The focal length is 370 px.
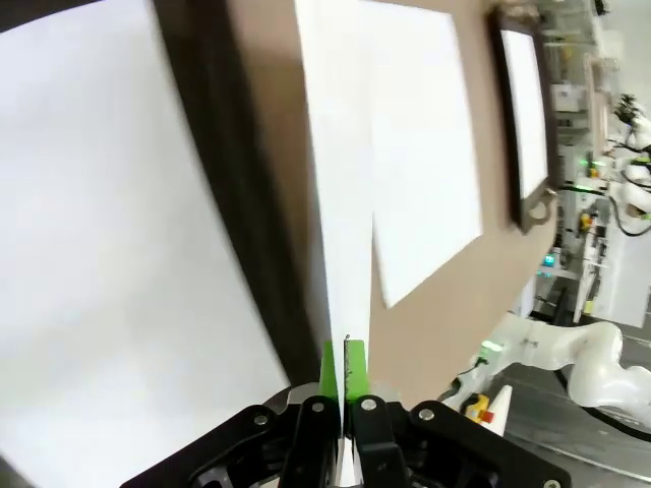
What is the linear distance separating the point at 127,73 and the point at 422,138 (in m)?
0.283

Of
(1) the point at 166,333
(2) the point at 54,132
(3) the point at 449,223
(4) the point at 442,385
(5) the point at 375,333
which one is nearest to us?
(2) the point at 54,132

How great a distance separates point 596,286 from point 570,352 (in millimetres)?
1755

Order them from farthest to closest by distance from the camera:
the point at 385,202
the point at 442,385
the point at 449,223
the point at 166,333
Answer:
the point at 442,385 > the point at 449,223 > the point at 385,202 > the point at 166,333

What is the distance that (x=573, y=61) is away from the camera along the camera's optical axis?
108.39 inches

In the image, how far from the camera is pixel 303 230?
268mm

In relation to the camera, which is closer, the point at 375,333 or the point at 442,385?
the point at 375,333

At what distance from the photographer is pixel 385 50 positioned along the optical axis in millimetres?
301

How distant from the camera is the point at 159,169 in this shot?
0.192 meters

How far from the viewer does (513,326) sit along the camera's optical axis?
0.835 meters

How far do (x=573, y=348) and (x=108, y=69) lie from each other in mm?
964

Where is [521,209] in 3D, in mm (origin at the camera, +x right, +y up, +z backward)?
(318, 62, -533)

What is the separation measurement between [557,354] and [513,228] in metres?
0.412

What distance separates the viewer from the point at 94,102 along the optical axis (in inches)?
6.24

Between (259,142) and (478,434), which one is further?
(259,142)

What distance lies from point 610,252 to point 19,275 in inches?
103.18

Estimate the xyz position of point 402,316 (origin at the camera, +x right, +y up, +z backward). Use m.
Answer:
(0.084, -0.073, -0.384)

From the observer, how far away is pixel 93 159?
0.165 meters

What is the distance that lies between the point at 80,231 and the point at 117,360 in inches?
3.15

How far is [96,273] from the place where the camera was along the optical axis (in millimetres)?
176

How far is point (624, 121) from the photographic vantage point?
1.605 meters

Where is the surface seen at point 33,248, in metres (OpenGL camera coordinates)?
(-0.151, 0.000, -0.149)
